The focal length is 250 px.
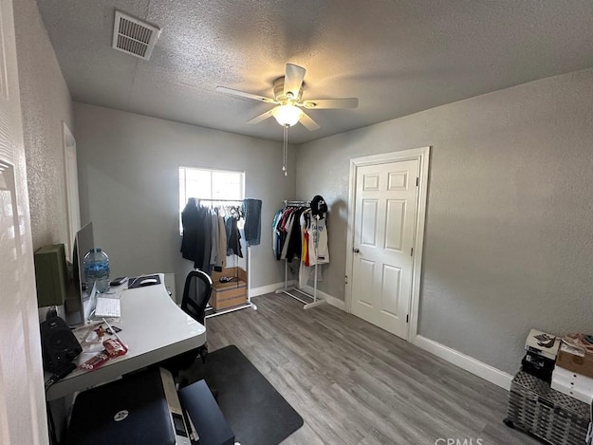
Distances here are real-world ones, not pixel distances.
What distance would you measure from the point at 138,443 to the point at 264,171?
334 cm

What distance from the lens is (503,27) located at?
1338 mm

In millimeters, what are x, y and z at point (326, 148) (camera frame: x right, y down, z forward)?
(440, -1073, 3657)

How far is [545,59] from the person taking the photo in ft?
5.27

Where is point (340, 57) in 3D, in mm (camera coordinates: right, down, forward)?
(282, -1068, 1635)

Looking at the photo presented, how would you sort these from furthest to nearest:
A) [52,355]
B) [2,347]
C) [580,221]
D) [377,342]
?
[377,342] > [580,221] > [52,355] > [2,347]

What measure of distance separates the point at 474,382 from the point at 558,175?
1787 millimetres

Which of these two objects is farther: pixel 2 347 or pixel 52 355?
pixel 52 355

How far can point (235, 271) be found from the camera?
3686 millimetres

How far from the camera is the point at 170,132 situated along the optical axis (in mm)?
3029

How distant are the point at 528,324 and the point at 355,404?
4.88 ft

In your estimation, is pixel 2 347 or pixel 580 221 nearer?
pixel 2 347

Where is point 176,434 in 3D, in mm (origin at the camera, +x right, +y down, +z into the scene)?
(-527, 925, 1084)

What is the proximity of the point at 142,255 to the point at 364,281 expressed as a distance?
272 centimetres

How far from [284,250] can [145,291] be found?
200 centimetres

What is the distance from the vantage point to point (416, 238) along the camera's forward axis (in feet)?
8.69

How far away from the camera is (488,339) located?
2.17 m

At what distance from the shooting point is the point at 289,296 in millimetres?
3937

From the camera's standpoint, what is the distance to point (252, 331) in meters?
2.87

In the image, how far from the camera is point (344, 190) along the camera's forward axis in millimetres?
3440

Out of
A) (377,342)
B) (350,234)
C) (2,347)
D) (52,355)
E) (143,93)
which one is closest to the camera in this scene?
(2,347)

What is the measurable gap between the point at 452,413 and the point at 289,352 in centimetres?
139
